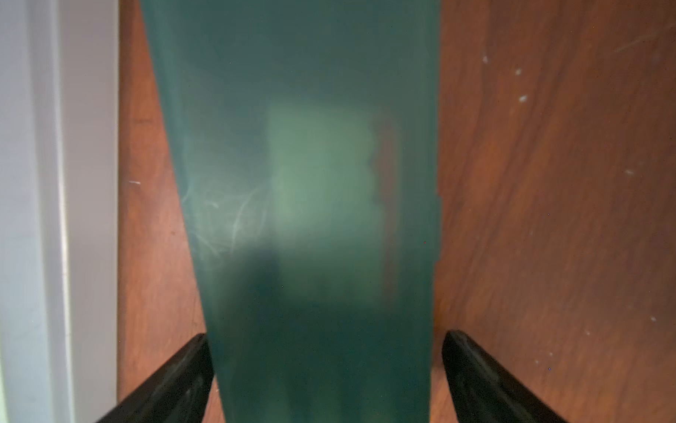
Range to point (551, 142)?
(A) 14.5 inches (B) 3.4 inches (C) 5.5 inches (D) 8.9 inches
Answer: B
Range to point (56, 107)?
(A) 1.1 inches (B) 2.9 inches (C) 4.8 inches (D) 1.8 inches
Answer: B
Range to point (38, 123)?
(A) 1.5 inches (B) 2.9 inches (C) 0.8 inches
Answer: B
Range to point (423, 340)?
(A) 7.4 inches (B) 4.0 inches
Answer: B
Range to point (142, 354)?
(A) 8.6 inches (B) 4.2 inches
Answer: B
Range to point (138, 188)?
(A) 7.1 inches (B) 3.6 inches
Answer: B
